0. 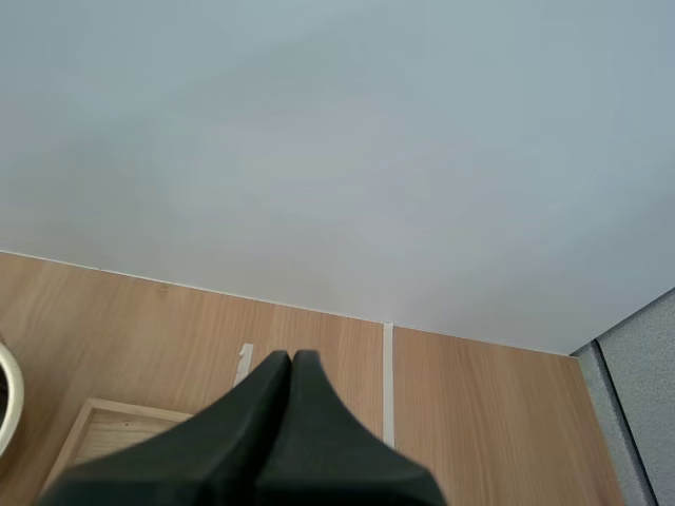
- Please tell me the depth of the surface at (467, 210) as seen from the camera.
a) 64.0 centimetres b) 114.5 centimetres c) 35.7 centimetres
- c) 35.7 centimetres
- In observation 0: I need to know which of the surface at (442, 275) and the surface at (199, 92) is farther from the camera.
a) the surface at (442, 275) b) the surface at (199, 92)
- a) the surface at (442, 275)
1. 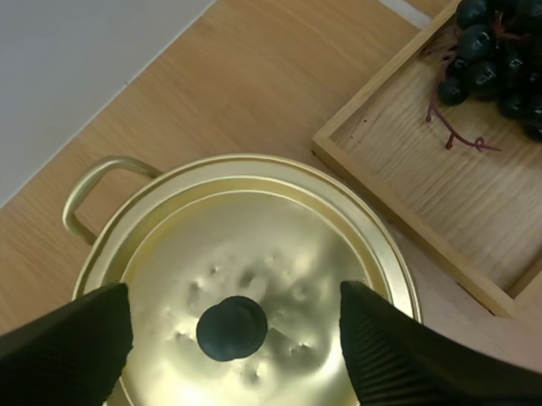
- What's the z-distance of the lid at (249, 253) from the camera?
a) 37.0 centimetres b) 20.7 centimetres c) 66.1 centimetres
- b) 20.7 centimetres
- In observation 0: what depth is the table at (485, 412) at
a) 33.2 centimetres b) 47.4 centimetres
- b) 47.4 centimetres
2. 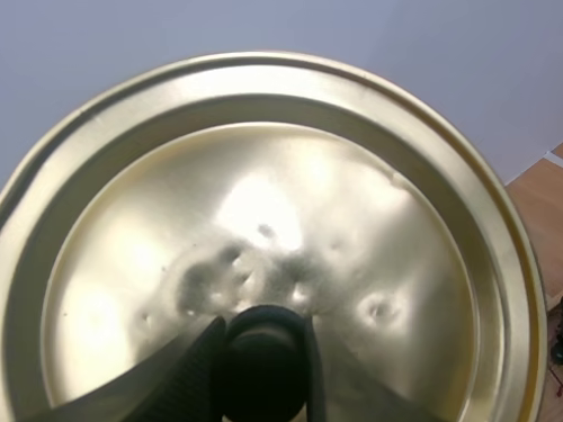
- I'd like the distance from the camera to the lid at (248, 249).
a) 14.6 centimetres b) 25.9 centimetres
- a) 14.6 centimetres
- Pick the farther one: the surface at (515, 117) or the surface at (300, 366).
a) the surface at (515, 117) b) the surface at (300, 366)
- a) the surface at (515, 117)
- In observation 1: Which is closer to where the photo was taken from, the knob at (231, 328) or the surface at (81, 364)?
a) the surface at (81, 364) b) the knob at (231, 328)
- a) the surface at (81, 364)
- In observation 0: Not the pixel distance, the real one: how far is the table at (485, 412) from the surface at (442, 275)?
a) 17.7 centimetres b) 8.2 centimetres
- a) 17.7 centimetres
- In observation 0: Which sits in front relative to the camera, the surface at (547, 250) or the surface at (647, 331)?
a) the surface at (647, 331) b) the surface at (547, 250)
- b) the surface at (547, 250)
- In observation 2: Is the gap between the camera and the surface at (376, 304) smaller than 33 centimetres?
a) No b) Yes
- b) Yes
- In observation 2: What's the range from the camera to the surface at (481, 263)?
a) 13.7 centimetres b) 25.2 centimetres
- a) 13.7 centimetres
